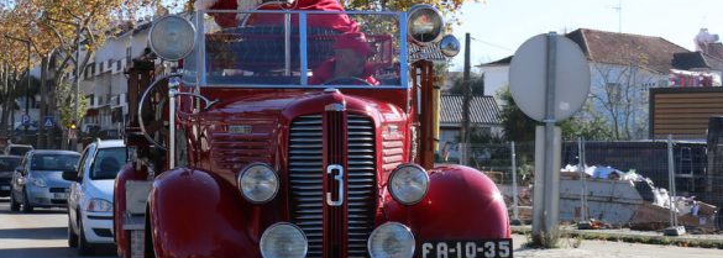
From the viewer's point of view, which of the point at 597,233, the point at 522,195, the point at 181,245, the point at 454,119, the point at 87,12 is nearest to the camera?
the point at 181,245

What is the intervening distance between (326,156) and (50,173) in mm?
21702

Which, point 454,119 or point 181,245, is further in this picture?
point 454,119

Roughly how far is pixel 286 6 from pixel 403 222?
7.94ft

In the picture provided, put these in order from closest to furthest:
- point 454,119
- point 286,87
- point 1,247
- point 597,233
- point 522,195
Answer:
1. point 286,87
2. point 1,247
3. point 597,233
4. point 522,195
5. point 454,119

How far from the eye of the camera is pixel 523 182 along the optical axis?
28.5 meters

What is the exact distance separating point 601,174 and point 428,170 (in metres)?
21.2

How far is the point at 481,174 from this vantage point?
8.09 meters

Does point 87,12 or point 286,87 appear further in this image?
point 87,12

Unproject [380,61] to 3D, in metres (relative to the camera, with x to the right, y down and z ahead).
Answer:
(0.12, -0.46, 9.30)

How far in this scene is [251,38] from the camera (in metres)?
9.14

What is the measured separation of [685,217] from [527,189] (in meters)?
3.47

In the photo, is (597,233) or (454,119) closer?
(597,233)

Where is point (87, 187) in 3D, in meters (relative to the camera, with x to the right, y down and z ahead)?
(-3.43, 0.73, 17.04)

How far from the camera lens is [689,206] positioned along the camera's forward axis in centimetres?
2578

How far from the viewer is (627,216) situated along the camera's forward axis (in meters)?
27.0

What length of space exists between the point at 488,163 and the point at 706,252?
9124 mm

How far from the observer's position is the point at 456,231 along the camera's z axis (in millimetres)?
7705

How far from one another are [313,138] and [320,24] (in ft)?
5.54

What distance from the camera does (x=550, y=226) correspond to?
52.2ft

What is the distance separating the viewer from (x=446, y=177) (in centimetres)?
804

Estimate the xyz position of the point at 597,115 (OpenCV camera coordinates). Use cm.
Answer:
(1036, -60, 6094)

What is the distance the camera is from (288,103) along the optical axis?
8050 millimetres
